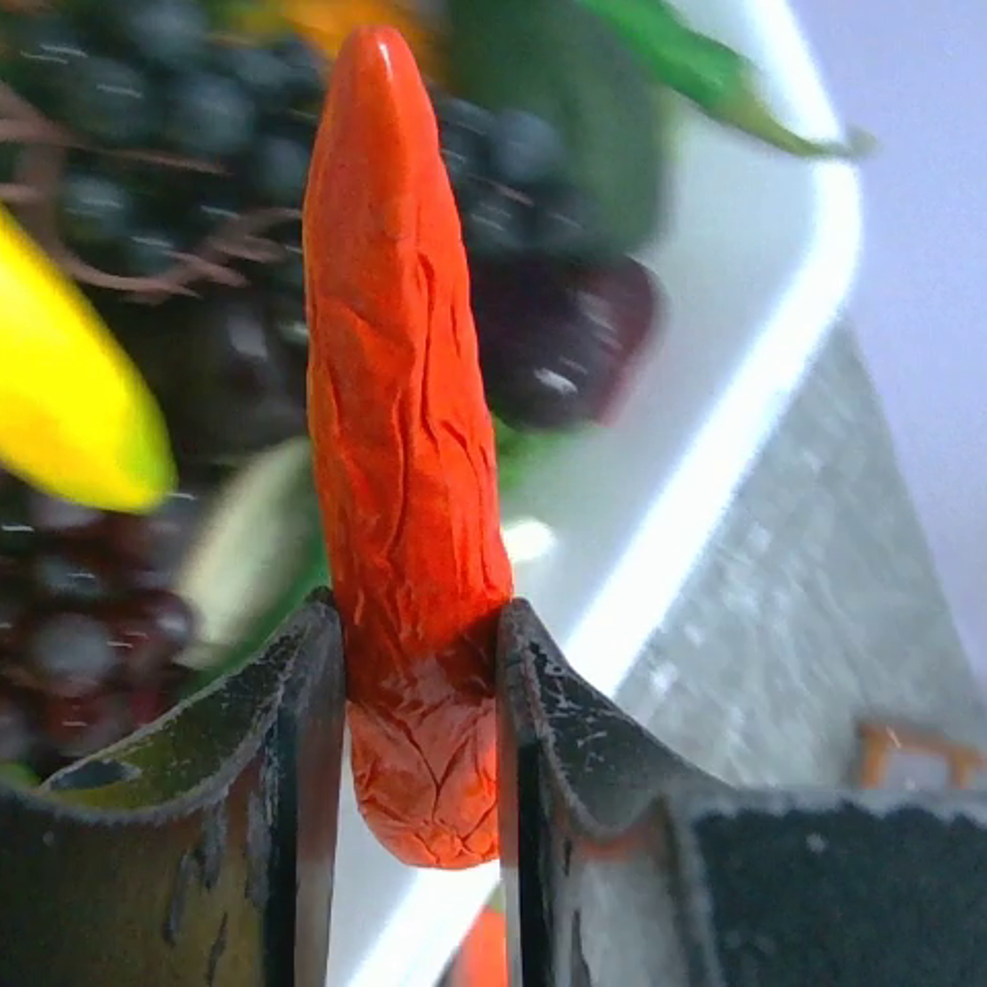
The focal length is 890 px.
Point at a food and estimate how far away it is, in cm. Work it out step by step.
Pixel: (404, 432)
Edges: (315, 460), (495, 438)
Apparent size = √((495 − 315)² + (460 − 438)²) = 181 px
Physical size ≈ 2.4 cm
Depth = focal length × physical size ÷ apparent size = 890 × 2.4 ÷ 181 = 11.8 cm
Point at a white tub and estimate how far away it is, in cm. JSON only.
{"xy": [753, 258], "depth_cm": 33.9}
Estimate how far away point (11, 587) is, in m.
0.218
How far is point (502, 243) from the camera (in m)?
0.236
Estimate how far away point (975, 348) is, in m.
0.576
